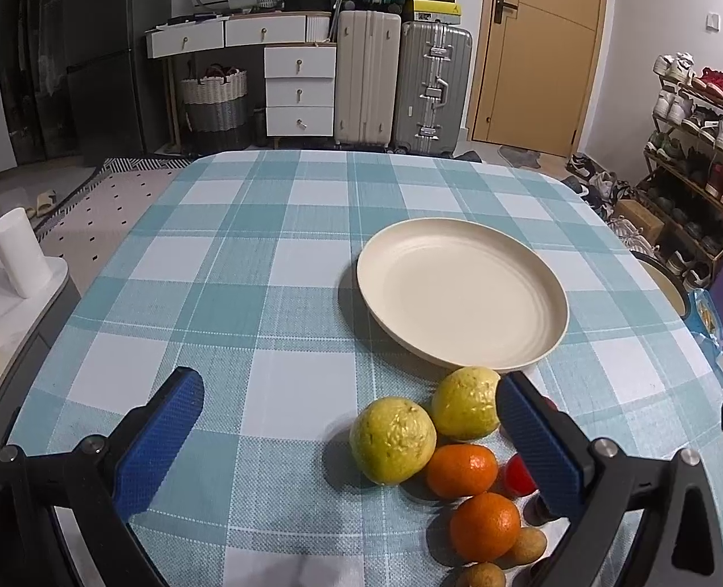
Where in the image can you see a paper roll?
(20, 255)

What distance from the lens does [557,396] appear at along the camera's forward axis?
0.862 feet

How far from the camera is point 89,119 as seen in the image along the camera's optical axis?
1549 mm

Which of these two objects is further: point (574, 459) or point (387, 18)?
point (387, 18)

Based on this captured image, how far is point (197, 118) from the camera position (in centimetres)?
162.0

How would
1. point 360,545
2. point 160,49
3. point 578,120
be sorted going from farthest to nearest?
point 578,120 → point 160,49 → point 360,545

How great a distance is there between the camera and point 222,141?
5.598 ft

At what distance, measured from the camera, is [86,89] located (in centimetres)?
140.9

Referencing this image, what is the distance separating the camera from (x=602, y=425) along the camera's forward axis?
0.24 meters

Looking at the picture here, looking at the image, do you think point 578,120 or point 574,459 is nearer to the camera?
point 574,459

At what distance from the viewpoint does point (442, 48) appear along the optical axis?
1.41 metres

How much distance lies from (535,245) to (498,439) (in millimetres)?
299

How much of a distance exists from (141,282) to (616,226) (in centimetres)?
187.5

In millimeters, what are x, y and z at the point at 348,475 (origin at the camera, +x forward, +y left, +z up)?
(211, 8, -122)

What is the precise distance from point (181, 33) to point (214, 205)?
1673 mm

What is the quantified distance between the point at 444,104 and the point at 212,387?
1834 millimetres

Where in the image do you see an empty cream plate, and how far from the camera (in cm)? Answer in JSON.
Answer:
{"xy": [464, 294], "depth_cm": 34.3}

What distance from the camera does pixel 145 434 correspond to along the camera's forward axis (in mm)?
70

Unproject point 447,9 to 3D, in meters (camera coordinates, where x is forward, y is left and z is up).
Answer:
(1.336, -0.469, 1.469)
